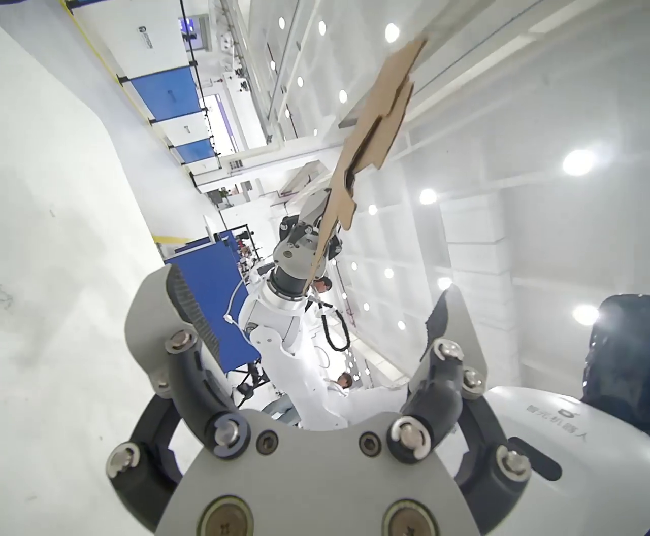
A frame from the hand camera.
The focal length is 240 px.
[request] From where this photo was taken, how far away is the spot at x=448, y=347? [cm] Round it. Write numbers in words.
[reply] Eight centimetres.
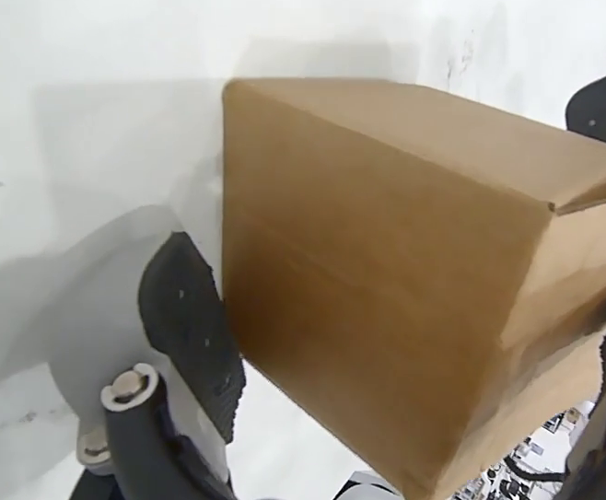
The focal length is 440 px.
[request] From where this photo was taken, how far away is the carton at x=390, y=274? [cm] Round it. Write numbers in words.
[reply] Nine centimetres.
